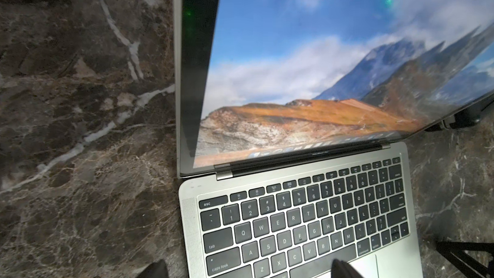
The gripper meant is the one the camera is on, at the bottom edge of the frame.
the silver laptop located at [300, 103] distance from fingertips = 9cm
